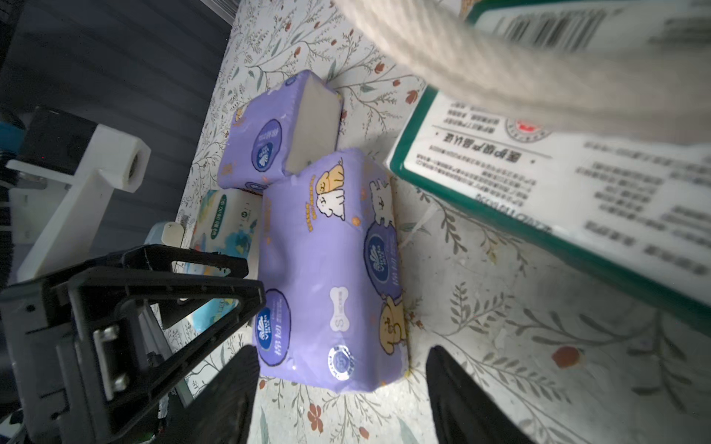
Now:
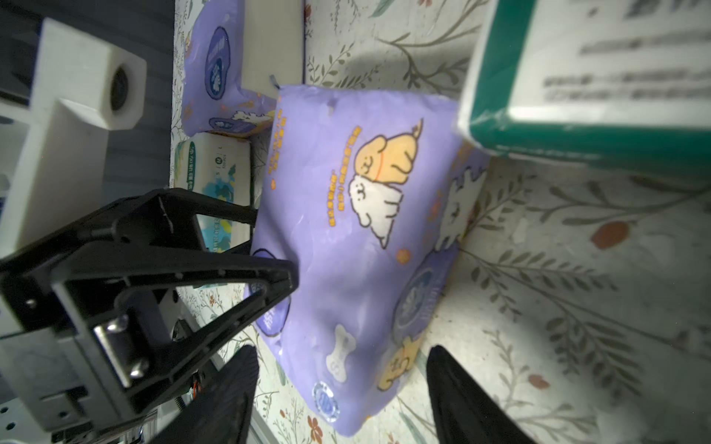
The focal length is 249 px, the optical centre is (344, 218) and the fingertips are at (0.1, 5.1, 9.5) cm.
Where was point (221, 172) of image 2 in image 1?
[244, 225]
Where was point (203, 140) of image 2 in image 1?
[235, 194]
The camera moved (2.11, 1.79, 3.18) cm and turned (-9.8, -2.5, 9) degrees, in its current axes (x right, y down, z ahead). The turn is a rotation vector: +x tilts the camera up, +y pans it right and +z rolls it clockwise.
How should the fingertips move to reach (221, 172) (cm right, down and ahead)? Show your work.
Same point in image 1: (244, 225)
Lens distortion: small
With the camera's turn undone = (244, 225) rotated by (9.8, 2.5, -9) degrees = (255, 197)
Parallax in x = 255 - 221 = 34 px
Pixels from centre = 255 - 344 = -89 px
Depth = (focal length · move right - pixels from centre · move ahead) / parallax = (249 · 2.11 - (-89) · 3.18) / 34 = (525.39 - (-283.02)) / 34 = 808.41 / 34 = 23.8 cm
Right of the camera ≈ -11.7 cm
Down from the camera ≈ -4.0 cm
Offset = (right, down, depth) - fingertips = (-11.7, -4.0, 23.8) - (0.1, 5.1, 9.5) = (-11.8, -9.1, 14.3) cm
Between the fingers? no
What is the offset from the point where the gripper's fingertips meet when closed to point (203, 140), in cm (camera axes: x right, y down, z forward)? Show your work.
Same point in image 1: (235, 194)
Lens distortion: small
With the camera's turn undone = (235, 194) rotated by (9.8, 2.5, -9) degrees = (239, 168)
Parallax in x = 239 - 203 = 36 px
Pixels from centre = 239 - 344 = -105 px
Depth = (focal length · move right - pixels from centre · move ahead) / parallax = (249 · 2.11 - (-105) · 3.18) / 36 = (525.39 - (-333.9)) / 36 = 859.29 / 36 = 23.9 cm
Right of the camera ≈ -13.5 cm
Down from the camera ≈ -7.0 cm
Offset = (right, down, depth) - fingertips = (-13.5, -7.0, 23.9) - (0.1, 5.1, 9.5) = (-13.6, -12.1, 14.4) cm
Between the fingers? no
